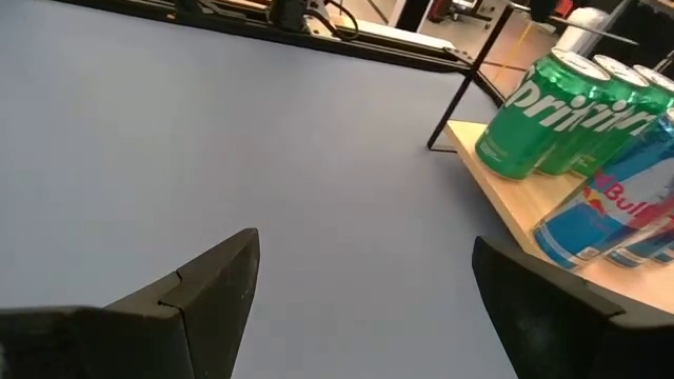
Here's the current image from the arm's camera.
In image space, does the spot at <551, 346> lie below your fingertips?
Yes.
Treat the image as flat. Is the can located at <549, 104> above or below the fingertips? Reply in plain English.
In the image, the can located at <549, 104> is above the fingertips.
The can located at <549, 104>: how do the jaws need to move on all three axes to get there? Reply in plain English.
The end effector reaches the can located at <549, 104> with its fingertips after moving 173 mm to the right, 22 mm up and 214 mm forward.
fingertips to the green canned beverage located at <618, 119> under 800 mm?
Yes
